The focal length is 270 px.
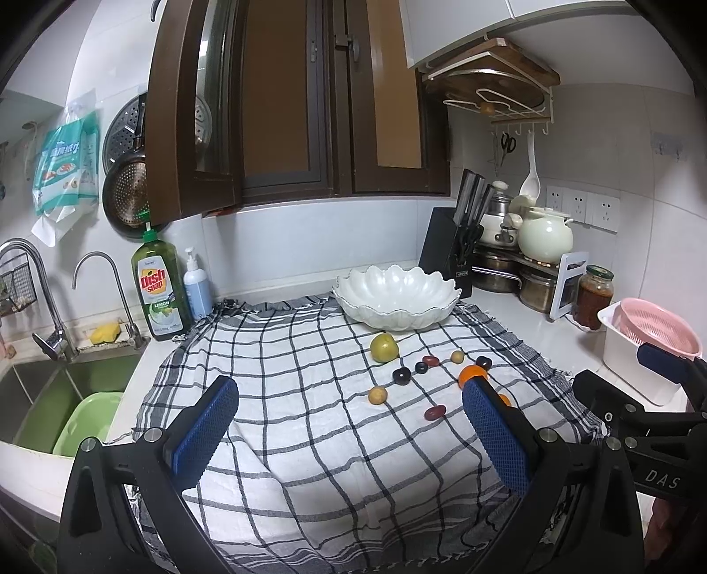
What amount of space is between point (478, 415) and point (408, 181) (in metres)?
0.820

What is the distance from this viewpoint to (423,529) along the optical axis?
0.192 m

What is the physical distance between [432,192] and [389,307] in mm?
454

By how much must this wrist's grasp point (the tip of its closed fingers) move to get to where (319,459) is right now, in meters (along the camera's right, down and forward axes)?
(-0.036, 0.152, 0.147)

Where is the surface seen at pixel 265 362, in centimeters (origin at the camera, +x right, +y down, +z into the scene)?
(-15.2, 11.1, 46.3)

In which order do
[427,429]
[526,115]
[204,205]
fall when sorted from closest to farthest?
[427,429], [204,205], [526,115]

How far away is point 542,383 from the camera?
1.162 feet

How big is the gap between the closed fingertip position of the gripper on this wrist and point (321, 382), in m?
0.300

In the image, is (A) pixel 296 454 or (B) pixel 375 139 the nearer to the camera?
(A) pixel 296 454

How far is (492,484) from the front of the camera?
0.731ft

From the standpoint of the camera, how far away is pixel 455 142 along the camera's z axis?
2.471 feet

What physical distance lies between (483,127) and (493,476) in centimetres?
92.5

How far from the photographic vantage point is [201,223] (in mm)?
572

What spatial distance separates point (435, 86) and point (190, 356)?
85.9cm

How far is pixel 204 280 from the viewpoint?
0.572m

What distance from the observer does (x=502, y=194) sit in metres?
0.662

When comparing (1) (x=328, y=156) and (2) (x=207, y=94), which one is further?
(1) (x=328, y=156)

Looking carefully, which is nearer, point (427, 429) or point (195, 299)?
point (427, 429)

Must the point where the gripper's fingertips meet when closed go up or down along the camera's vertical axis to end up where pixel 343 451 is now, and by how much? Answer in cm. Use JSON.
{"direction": "down", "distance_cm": 14.5}

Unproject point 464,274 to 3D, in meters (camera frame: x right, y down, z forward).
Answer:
(0.297, -0.068, 0.666)

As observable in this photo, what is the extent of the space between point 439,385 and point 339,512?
9.64 inches

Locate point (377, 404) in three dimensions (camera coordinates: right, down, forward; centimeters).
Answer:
(3.7, 14.5, 35.8)

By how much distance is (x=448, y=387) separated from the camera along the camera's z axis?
383 millimetres

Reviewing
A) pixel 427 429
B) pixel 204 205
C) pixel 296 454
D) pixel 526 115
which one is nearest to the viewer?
pixel 296 454

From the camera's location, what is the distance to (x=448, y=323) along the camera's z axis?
564 millimetres

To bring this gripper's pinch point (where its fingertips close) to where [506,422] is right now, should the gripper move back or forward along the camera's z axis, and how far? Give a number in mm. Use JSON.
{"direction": "back", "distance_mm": 57}

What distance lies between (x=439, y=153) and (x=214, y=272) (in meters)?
0.785
